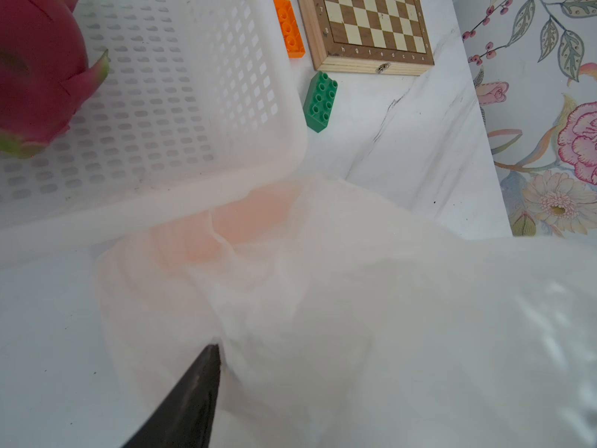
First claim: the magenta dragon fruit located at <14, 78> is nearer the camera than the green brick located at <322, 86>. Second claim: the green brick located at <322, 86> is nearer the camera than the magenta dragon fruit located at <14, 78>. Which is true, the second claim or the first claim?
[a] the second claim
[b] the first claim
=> b
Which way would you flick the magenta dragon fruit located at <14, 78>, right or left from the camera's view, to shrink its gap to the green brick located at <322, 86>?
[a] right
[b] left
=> a
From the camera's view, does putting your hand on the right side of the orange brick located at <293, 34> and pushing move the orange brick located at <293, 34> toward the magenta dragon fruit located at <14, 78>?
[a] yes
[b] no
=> a
